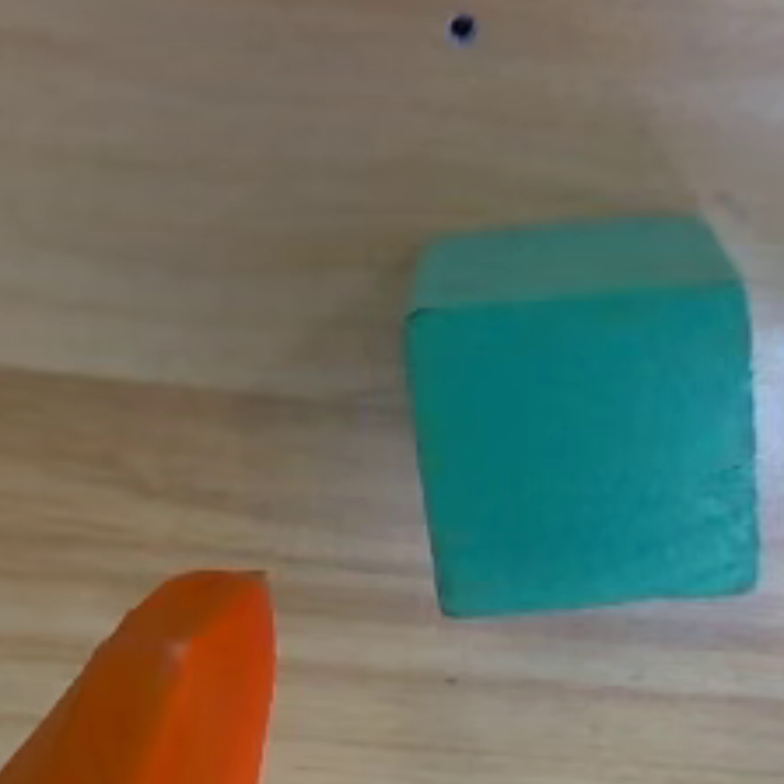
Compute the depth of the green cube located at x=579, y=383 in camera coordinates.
about 16.1 centimeters
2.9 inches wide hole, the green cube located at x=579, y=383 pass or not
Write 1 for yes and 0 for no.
1
